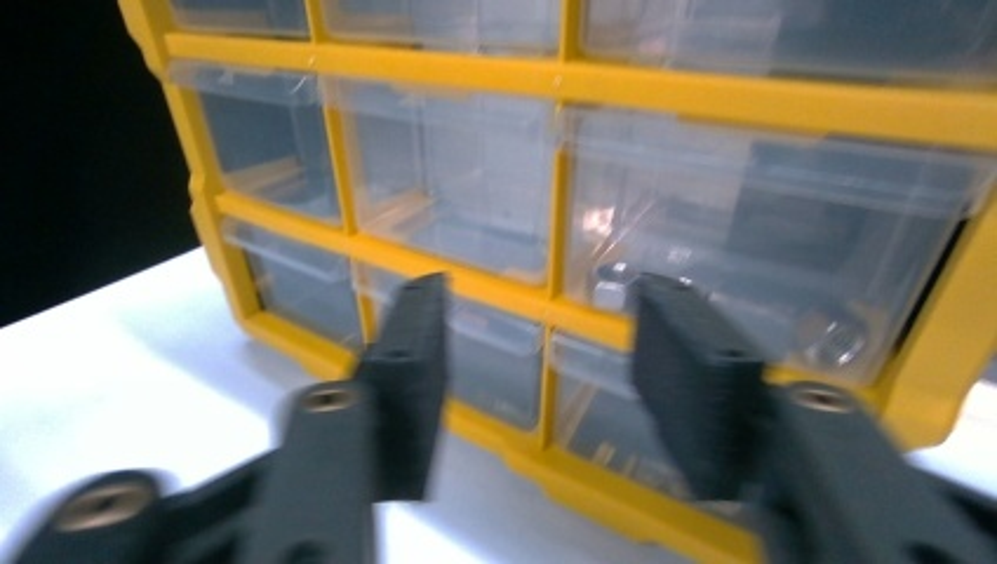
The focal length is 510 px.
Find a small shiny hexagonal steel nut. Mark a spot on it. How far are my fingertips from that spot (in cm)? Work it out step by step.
Where the fingertips would meet: at (537, 311), depth ~ 11.2 cm
Small shiny hexagonal steel nut: at (614, 276), depth ~ 20.1 cm
Ahead = object depth - fingertip depth = 20.1 - 11.2 = 8.9 cm
Right of the fingertips ~ 3.7 cm
Down from the fingertips ~ -0.9 cm
Total distance = sqrt(ahead**2 + right**2 + down**2) = sqrt(8.9**2 + 3.7**2 + (-0.9)**2) = 9.7 cm
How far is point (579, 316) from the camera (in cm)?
21.1
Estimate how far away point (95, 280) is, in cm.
58.4
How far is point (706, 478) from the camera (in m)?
0.08
